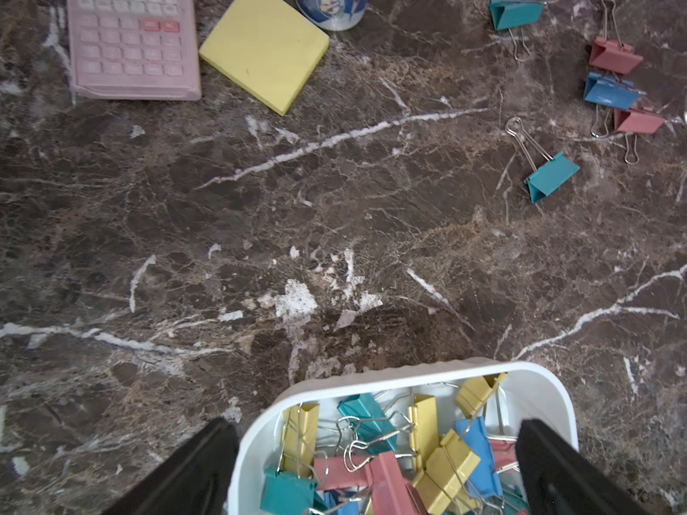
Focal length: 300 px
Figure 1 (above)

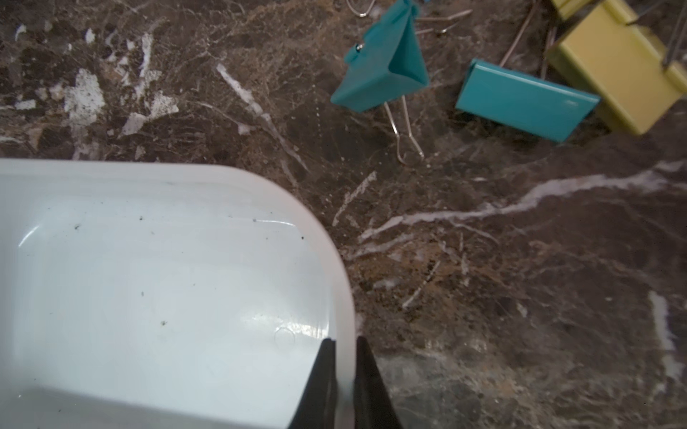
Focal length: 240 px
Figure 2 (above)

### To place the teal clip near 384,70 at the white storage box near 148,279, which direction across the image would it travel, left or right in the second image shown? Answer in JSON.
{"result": "left"}

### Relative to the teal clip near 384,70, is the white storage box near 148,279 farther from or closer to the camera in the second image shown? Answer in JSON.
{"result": "farther"}

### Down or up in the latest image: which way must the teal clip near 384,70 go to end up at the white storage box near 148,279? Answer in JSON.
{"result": "down"}

